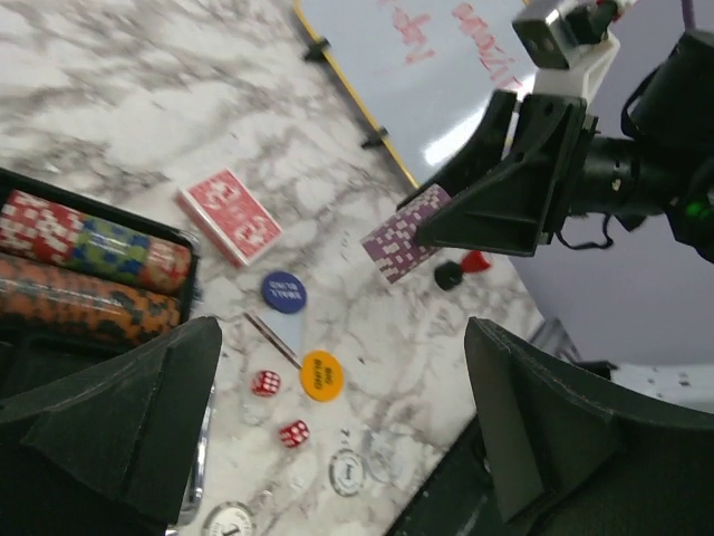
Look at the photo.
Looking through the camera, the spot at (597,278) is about 754 mm away.
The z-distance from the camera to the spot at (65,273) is 269 mm.
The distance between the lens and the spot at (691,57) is 262 mm.
